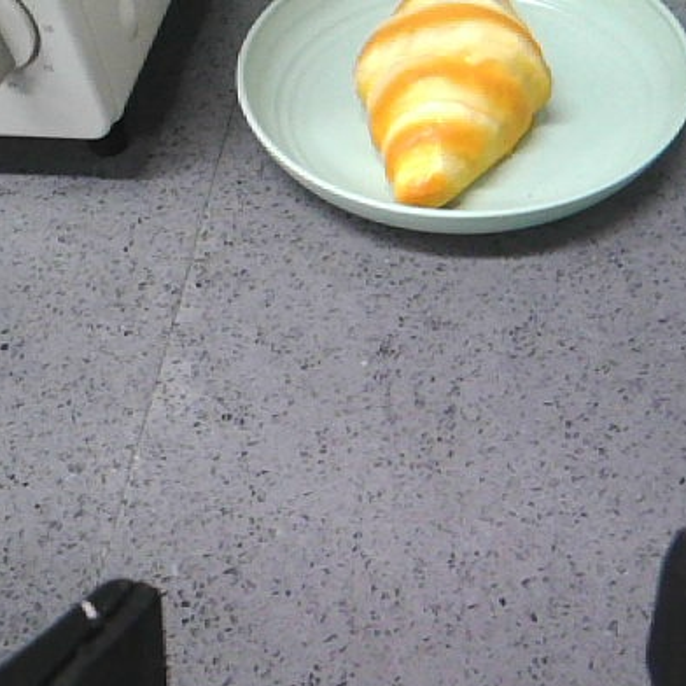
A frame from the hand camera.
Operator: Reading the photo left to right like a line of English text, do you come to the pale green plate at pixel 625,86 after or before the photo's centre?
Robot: after
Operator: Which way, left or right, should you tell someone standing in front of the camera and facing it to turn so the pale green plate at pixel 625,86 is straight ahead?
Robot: left
